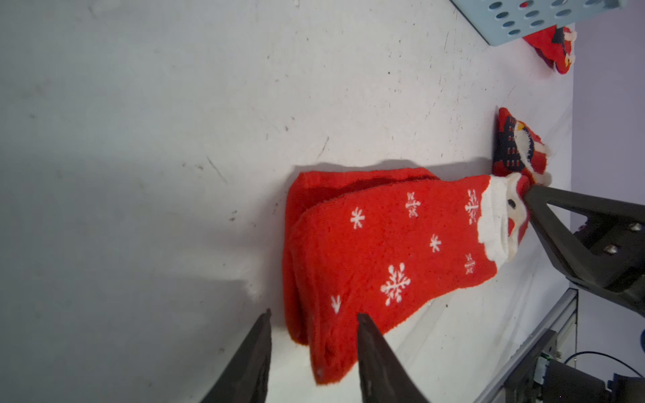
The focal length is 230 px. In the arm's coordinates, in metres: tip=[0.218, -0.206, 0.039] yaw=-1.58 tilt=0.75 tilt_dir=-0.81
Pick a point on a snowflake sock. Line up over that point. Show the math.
Snowflake sock: pixel (411, 238)
Spot straight below the gripper: (318, 326)
Gap right in the image ≈ 0.066 m
Gap up in the image ≈ 0.030 m
Image right, in the arm's axes = (cos(yaw), sin(yaw)) = (cos(-1.58), sin(-1.58)) = (-0.009, -1.000)
Image up, in the arm's axes = (-sin(yaw), cos(yaw)) = (1.000, -0.009)
Move = gap right · image right + gap up · image up = 0.066 · (-0.009, -1.000) + 0.030 · (1.000, -0.009) = (0.029, -0.066) m
Goal = tip + move = (0.218, -0.206) + (0.029, -0.066) = (0.247, -0.272) m
Length of the move = √(0.029² + (-0.066)²) = 0.072 m
Lined up before the move (within 0.02 m)? 0.072 ≥ 0.02, so no
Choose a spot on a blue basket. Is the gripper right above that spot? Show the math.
Blue basket: pixel (505, 20)
Spot straight below the gripper: (318, 326)
Gap right in the image ≈ 0.188 m
Gap up in the image ≈ 0.197 m
Image right, in the arm's axes = (cos(yaw), sin(yaw)) = (cos(-1.58), sin(-1.58)) = (-0.009, -1.000)
Image up, in the arm's axes = (-sin(yaw), cos(yaw)) = (1.000, -0.009)
Move = gap right · image right + gap up · image up = 0.188 · (-0.009, -1.000) + 0.197 · (1.000, -0.009) = (0.195, -0.190) m
Goal = tip + move = (0.218, -0.206) + (0.195, -0.190) = (0.413, -0.396) m
Length of the move = √(0.195² + (-0.190)²) = 0.272 m
Lined up (within 0.02 m)? 0.272 ≥ 0.02, so no
